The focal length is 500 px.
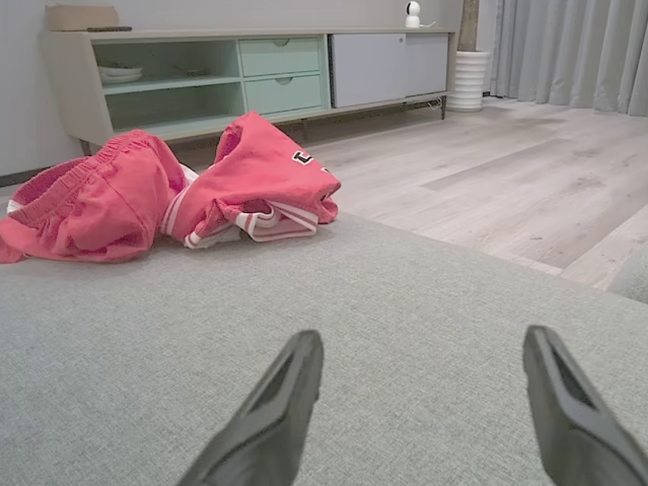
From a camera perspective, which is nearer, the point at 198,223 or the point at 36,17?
the point at 198,223

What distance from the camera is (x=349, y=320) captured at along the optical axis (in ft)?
1.095

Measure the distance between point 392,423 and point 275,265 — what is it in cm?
21.7

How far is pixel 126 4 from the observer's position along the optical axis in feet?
7.262

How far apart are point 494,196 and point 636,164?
0.865 metres

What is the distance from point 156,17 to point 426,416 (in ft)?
7.848

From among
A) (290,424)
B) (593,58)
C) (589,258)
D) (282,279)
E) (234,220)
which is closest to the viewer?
(290,424)

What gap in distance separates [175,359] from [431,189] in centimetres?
164.5

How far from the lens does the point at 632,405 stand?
22.9 centimetres

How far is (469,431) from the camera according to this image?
0.226m

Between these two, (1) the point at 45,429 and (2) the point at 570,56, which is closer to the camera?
(1) the point at 45,429

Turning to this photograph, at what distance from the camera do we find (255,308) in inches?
14.27

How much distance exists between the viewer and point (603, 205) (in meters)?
1.630

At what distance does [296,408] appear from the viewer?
0.088 meters

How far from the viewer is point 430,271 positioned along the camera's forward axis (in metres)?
0.406

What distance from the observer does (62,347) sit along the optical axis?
0.347 m

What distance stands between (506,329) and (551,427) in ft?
0.807

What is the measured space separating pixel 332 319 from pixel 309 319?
1.5cm

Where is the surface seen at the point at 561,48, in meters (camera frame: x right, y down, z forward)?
(1.711, -1.423, 3.550)

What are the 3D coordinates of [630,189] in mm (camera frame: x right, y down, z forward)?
(1157, -216, 1765)

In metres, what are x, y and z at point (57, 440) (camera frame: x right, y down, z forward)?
(-0.135, 0.101, 0.269)

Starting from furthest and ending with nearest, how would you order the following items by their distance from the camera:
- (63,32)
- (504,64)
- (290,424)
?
(504,64) > (63,32) > (290,424)
